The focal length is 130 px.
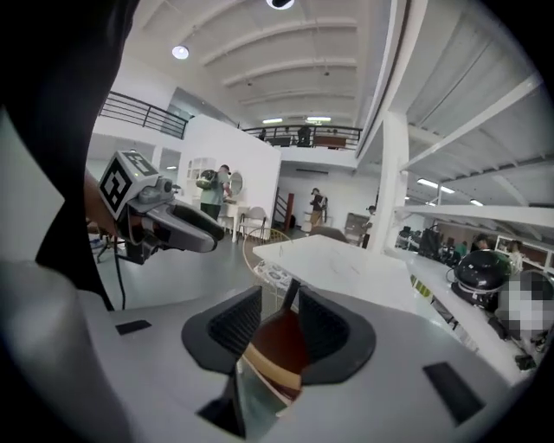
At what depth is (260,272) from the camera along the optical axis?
0.890 meters

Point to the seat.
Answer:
(282, 341)

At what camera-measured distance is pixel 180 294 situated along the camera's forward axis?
0.998 meters

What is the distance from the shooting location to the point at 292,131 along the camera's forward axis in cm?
389.0

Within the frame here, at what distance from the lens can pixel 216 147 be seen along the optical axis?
116.43 inches

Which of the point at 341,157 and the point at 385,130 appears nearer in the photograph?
the point at 385,130

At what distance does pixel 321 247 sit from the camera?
2.586ft

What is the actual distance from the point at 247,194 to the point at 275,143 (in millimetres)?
2576

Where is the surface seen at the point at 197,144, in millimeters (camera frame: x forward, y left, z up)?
(3160, 2382, 2295)

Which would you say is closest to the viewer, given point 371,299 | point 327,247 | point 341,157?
point 371,299

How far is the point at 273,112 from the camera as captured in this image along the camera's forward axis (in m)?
5.269

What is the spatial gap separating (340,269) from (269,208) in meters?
2.323

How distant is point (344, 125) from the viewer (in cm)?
464.1

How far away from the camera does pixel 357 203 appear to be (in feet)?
13.529

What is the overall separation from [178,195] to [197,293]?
377.2cm

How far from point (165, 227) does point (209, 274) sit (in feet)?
5.372

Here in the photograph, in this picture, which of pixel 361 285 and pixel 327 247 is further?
pixel 327 247

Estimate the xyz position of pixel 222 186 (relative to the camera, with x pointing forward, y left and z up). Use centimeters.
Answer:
(224.8, 103.9, 66.5)
